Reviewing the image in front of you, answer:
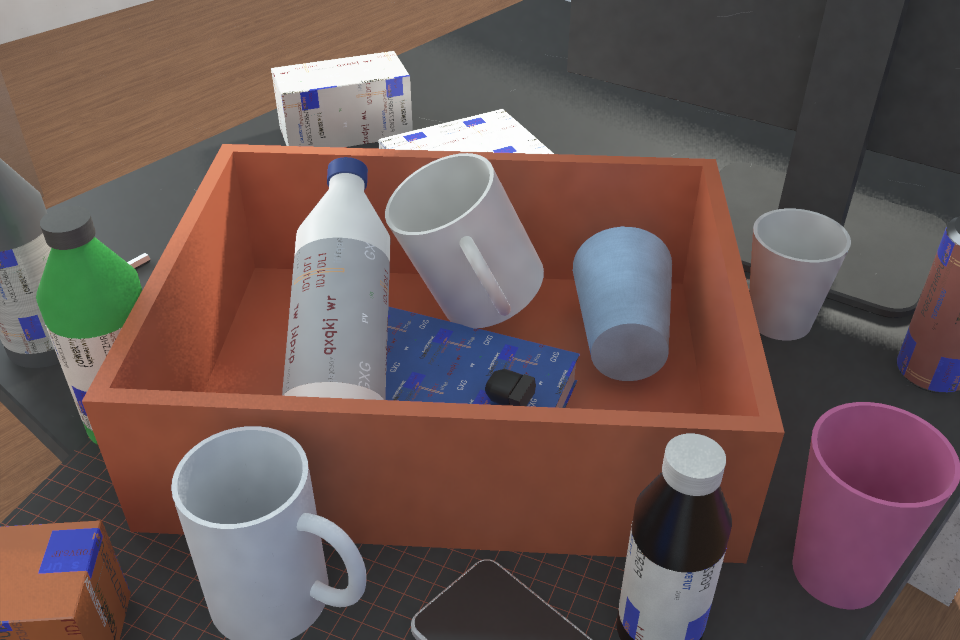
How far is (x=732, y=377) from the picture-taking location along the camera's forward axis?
0.61 m

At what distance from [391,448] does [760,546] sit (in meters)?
0.25

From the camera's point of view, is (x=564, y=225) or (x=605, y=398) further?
(x=564, y=225)

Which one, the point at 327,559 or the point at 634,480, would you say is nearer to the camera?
the point at 634,480

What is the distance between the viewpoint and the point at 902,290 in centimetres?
80.7

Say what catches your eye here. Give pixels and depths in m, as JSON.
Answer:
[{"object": "mug", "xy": [269, 552], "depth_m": 0.511}, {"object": "plug", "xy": [510, 388], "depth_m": 0.658}]

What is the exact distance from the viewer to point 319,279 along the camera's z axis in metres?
0.64

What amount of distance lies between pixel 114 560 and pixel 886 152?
2.193 ft

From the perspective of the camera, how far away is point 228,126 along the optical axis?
2.52m

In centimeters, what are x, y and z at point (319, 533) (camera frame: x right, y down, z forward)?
(-8.6, 11.5, 51.1)

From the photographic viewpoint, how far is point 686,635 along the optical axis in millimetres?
533

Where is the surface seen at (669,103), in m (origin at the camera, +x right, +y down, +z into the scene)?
(0.218, -0.249, 1.095)

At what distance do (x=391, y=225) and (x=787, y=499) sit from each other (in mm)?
337

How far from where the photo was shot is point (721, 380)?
64.7 centimetres

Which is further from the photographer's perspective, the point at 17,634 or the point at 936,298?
the point at 936,298

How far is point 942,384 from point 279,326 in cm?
51.9

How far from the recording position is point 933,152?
2.553ft

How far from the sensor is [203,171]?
98.0 centimetres
